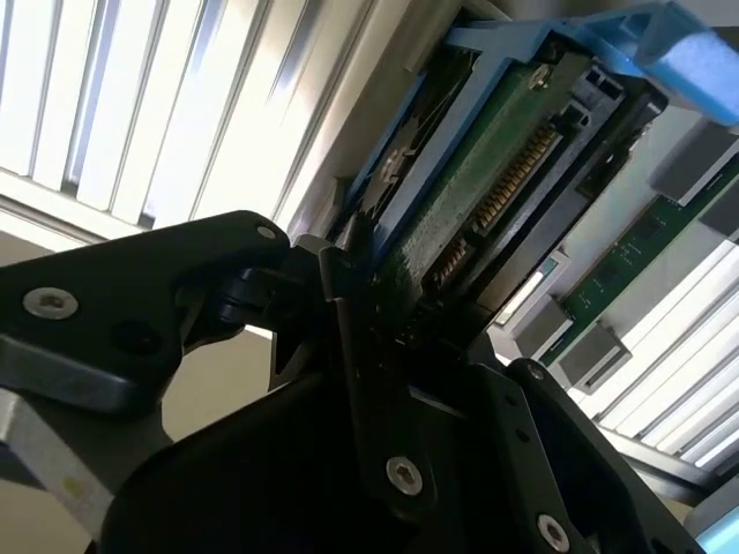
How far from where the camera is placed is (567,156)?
95 millimetres

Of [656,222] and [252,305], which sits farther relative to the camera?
[656,222]

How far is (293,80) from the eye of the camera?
0.705 feet

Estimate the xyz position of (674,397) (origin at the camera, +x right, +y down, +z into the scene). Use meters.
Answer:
(0.208, 0.083, 0.306)

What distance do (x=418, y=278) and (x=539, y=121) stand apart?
0.146ft

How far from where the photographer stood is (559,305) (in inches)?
10.13

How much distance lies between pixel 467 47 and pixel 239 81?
0.371ft

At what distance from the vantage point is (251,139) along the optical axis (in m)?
0.229

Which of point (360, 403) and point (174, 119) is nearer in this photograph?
point (360, 403)

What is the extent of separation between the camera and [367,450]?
0.224 ft

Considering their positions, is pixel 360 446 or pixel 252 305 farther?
pixel 252 305

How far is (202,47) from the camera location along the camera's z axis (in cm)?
20.9

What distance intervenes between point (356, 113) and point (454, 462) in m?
0.176

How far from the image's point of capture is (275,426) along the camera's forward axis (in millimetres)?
74

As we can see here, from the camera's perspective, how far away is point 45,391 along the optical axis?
63mm

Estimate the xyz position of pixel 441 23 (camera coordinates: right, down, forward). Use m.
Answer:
(0.031, -0.105, 0.189)

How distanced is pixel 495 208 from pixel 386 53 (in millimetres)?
134

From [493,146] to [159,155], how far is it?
0.618ft

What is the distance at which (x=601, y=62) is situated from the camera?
88mm

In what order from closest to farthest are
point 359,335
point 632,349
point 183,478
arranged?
point 183,478 → point 359,335 → point 632,349

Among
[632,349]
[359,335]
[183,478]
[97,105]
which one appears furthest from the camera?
[632,349]

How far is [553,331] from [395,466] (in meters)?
0.211

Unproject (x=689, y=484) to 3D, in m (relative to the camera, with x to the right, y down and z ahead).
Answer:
(0.253, 0.164, 0.354)
